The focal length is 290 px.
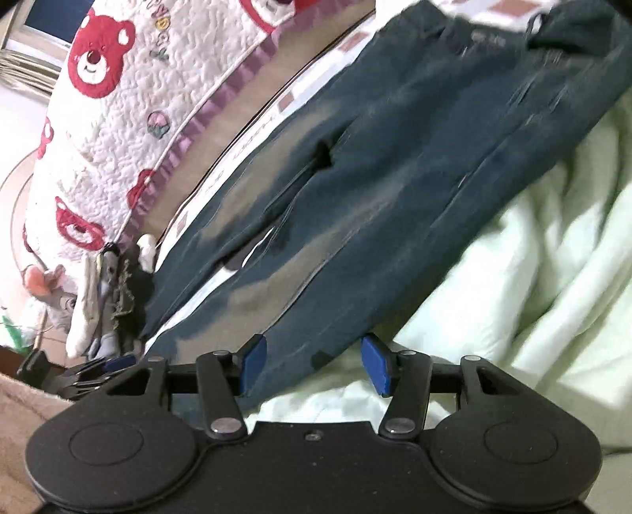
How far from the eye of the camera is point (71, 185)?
2.127 ft

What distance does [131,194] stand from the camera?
28.63 inches

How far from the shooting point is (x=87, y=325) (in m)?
0.577

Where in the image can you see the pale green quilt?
(514, 277)

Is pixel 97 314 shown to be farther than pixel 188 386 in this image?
Yes

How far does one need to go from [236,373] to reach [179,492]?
5.5cm

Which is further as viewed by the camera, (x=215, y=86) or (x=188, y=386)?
(x=215, y=86)

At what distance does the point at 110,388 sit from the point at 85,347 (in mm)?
757

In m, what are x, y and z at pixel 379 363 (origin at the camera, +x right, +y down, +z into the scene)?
(0.024, 0.030, 0.101)

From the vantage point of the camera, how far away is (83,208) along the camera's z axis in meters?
0.718

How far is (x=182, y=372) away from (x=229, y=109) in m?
0.696

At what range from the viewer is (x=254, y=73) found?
547mm

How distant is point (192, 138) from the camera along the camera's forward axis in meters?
0.648

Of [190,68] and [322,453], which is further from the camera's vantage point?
[190,68]

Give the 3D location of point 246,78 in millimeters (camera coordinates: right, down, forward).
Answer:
(-152, -456, 553)

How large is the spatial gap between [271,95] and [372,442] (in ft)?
2.379

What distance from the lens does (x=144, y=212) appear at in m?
0.784

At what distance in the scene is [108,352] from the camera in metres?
0.583
